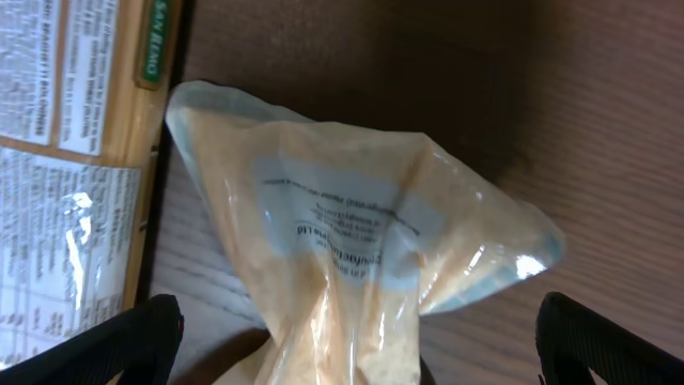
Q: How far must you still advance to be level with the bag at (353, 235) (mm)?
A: 19 millimetres.
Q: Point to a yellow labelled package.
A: (75, 160)
